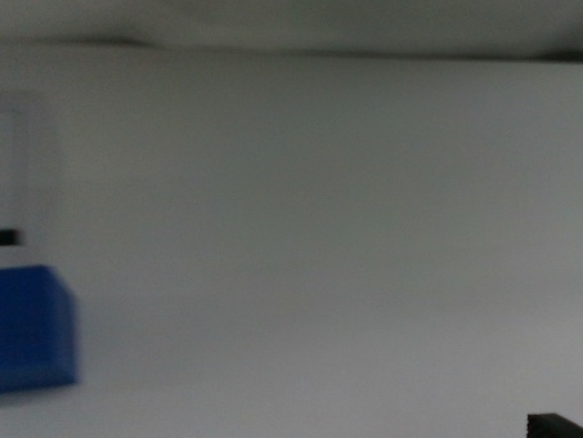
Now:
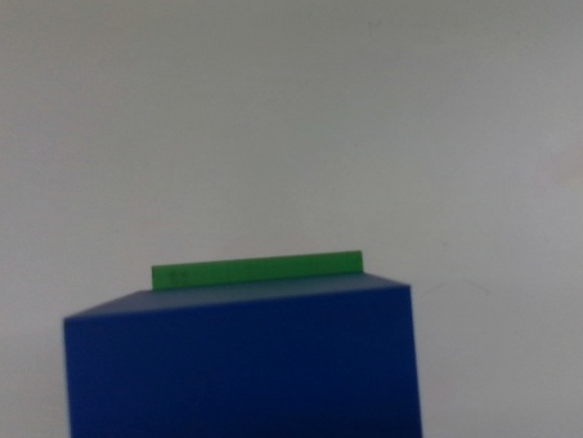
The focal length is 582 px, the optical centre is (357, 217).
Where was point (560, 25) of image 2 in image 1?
[543, 309]
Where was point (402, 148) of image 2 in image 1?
[457, 394]
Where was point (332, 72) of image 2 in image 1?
[406, 344]
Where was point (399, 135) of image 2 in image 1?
[454, 385]
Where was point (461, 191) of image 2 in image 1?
[500, 422]
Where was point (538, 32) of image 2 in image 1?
[531, 314]
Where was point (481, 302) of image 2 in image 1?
out of view
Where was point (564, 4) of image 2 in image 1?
[543, 296]
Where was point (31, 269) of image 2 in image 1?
out of view
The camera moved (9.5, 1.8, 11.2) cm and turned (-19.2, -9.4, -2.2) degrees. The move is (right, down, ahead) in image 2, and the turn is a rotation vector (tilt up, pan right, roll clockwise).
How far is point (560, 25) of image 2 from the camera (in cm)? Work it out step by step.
Match in image 1: (543, 309)
Lens distortion: small
Corrected for the turn = (543, 309) rotated by (19.2, 9.4, 2.2) degrees = (656, 121)
Parallax in x = 656 - 560 = 96 px
Pixels from centre = 656 - 357 = 299 px
Depth = (focal length · move right - pixels from centre · move ahead) / parallax = (582 · 9.5 - 299 · 11.2) / 96 = (5529 - 3348.8) / 96 = 2180.2 / 96 = 22.7 cm
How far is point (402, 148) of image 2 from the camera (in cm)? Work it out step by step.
Match in image 1: (457, 394)
Lens distortion: small
Corrected for the turn = (457, 394) rotated by (19.2, 9.4, 2.2) degrees = (550, 202)
Parallax in x = 550 - 402 = 148 px
Pixels from centre = 550 - 357 = 193 px
Depth = (focal length · move right - pixels from centre · move ahead) / parallax = (582 · 9.5 - 193 · 11.2) / 148 = (5529 - 2161.6) / 148 = 3367.4 / 148 = 22.8 cm
